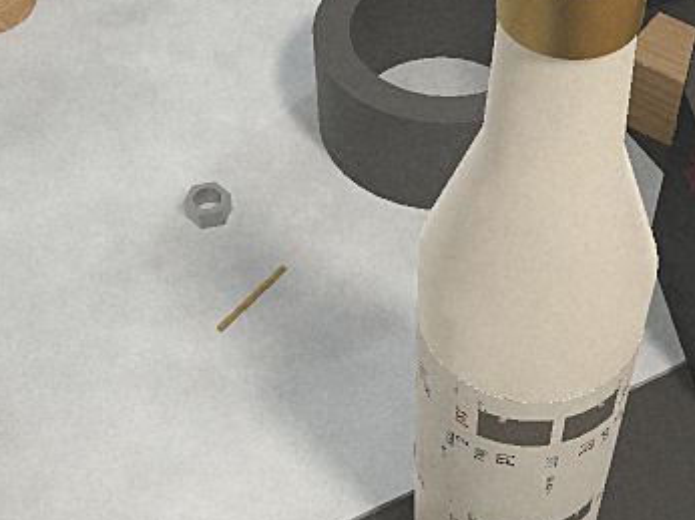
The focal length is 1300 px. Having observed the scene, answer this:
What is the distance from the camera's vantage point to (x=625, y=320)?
30.8cm

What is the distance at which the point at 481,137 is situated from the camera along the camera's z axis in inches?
11.61

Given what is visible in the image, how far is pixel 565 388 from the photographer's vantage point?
318 mm

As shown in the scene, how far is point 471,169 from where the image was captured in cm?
29.8

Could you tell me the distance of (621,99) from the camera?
0.27m

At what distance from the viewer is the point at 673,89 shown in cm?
51.9

